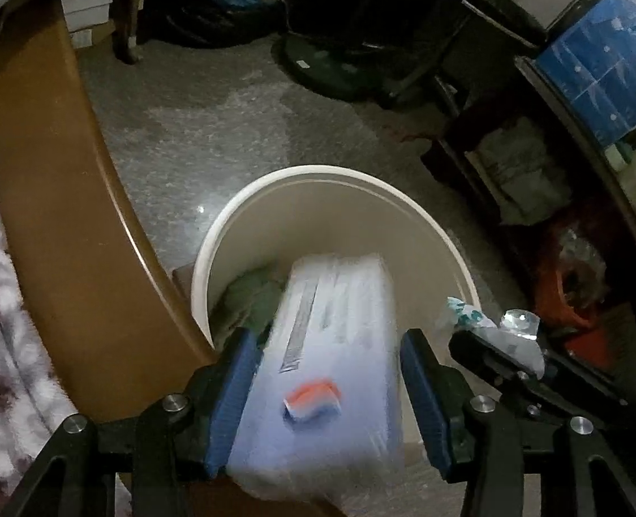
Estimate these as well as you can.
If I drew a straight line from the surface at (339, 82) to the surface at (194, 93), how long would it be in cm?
Approximately 41.6 cm.
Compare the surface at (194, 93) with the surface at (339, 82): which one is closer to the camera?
the surface at (194, 93)
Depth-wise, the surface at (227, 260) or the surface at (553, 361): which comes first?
The surface at (553, 361), it seems.
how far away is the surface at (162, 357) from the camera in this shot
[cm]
About 12.8 cm.
